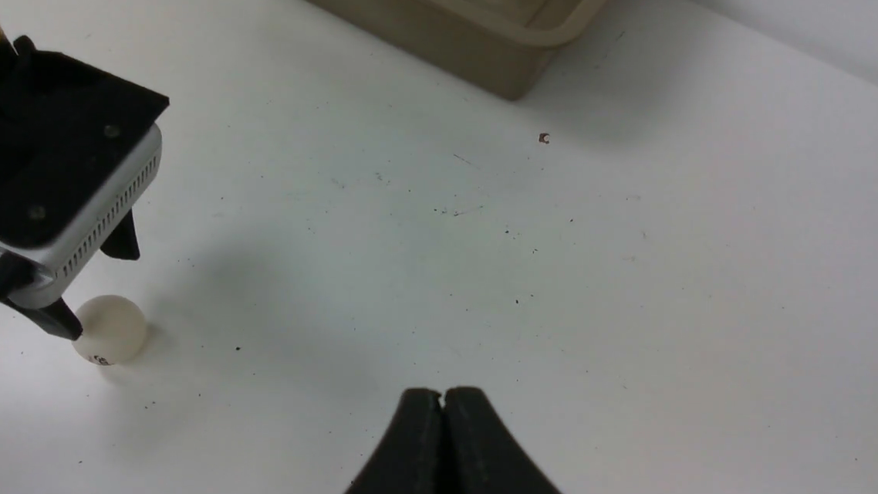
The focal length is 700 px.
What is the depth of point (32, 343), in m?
0.430
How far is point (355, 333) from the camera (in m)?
0.442
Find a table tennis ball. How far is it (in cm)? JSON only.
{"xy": [111, 316], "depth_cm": 40.5}
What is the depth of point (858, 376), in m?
0.442
